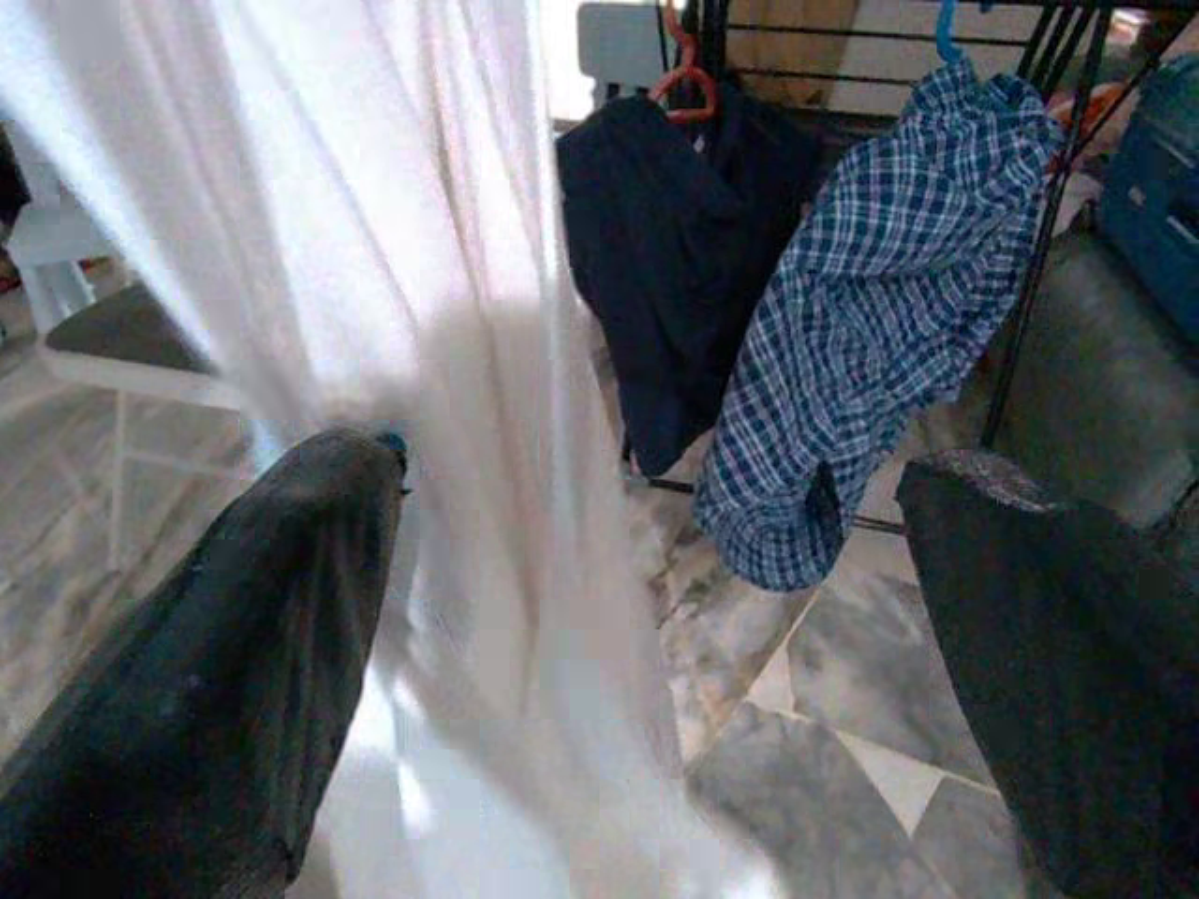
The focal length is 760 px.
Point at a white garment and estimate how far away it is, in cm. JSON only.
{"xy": [323, 173], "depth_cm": 9.1}
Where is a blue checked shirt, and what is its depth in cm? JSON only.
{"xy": [892, 289], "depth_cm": 56.6}
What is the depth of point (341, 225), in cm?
9.3
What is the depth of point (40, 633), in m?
1.005
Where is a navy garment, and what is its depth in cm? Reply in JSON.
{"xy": [680, 233], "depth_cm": 58.5}
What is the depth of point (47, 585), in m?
1.068
